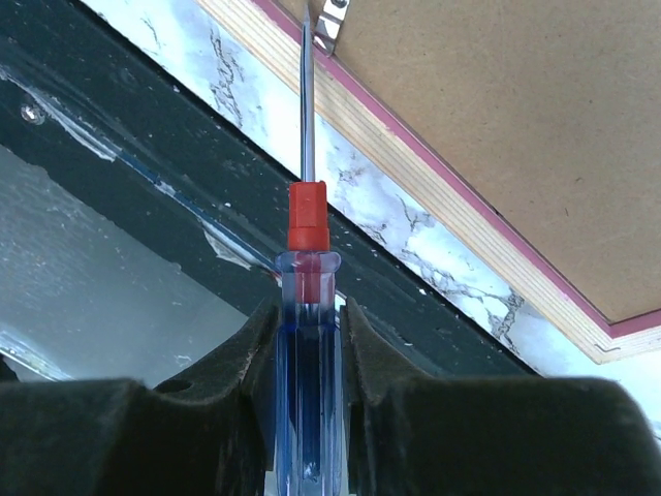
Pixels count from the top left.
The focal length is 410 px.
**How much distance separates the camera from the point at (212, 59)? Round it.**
approx. 0.17 meters

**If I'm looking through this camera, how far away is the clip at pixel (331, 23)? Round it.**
approx. 0.14 meters

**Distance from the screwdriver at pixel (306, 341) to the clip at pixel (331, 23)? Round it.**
approx. 0.10 meters

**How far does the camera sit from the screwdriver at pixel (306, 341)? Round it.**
approx. 0.12 meters

